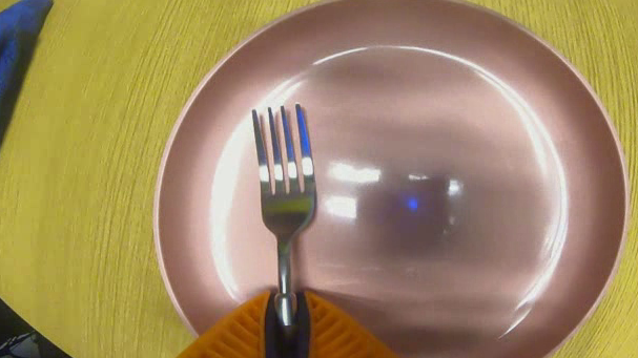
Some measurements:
estimated depth of the fork near column 284, row 175:
136mm
the pink plate near column 535, row 86 to the fork near column 284, row 175 straight line:
115mm
range to the pink plate near column 535, row 86:
120mm
the surface at column 223, row 234 distance from viewpoint:
134mm
sensor-to-surface at column 512, row 102 distance:
126mm
